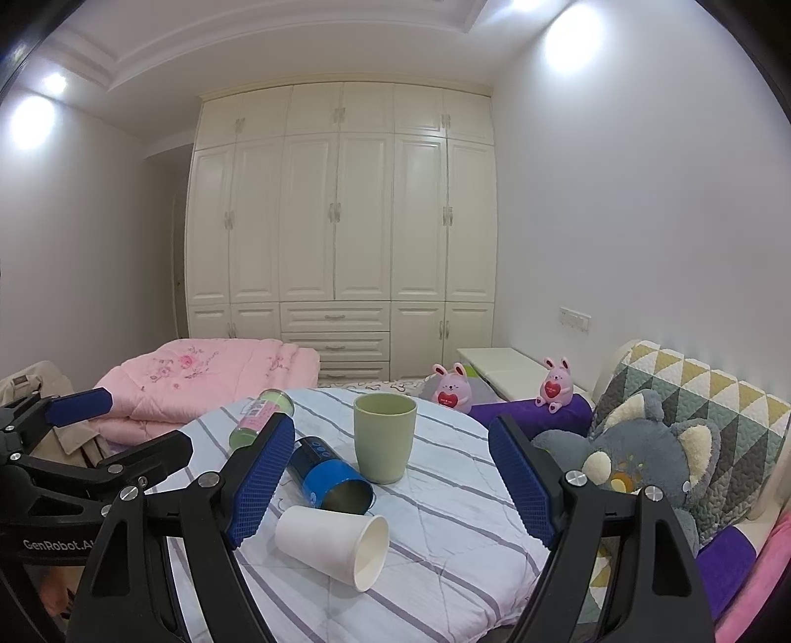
<question>I'm about to grab the pale green cup at column 384, row 439. How wide is it?
a) 71 mm
b) 50 mm</question>
<answer>a</answer>
<question>Okay, the grey plush toy versus the white paper cup at column 331, row 539: which one's closer to the camera?
a) the grey plush toy
b) the white paper cup</question>
<answer>b</answer>
